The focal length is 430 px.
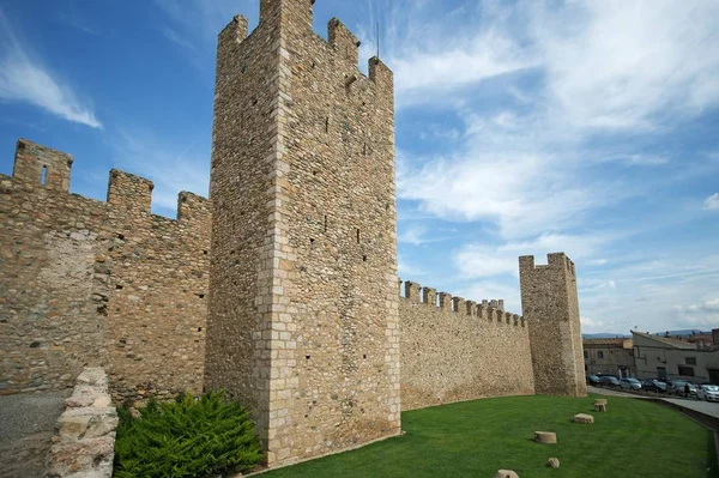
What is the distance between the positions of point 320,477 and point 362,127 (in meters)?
9.02

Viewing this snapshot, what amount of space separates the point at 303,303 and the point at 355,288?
74.4 inches

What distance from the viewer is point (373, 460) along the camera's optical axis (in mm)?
9289

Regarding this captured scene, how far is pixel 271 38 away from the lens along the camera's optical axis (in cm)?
1055

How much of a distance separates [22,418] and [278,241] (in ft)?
16.9

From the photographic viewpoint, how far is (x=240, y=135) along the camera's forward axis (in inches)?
435

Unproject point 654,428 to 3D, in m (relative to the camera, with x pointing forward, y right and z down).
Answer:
(14.48, 10.06, 6.45)

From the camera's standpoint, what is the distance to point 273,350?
885 centimetres

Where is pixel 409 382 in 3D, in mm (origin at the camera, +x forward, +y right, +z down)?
(17234, 2016, 5831)

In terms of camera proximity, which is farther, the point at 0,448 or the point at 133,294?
the point at 133,294

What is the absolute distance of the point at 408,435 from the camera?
38.8 ft

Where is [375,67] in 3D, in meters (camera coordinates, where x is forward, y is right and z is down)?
(13.62, 0.52, -5.49)

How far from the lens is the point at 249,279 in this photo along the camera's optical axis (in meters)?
9.78

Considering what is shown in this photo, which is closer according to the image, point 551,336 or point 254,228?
point 254,228

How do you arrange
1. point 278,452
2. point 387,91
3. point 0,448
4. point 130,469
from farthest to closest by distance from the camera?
point 387,91 > point 278,452 > point 130,469 > point 0,448

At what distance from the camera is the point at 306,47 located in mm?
10992

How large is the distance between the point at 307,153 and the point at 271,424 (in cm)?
620

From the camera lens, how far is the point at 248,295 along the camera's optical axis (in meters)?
9.73

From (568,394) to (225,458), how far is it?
26515mm

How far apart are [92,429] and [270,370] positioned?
12.7ft

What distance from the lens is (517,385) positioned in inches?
1059

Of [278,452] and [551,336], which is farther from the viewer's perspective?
[551,336]

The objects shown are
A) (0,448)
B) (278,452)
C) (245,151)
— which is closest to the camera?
(0,448)
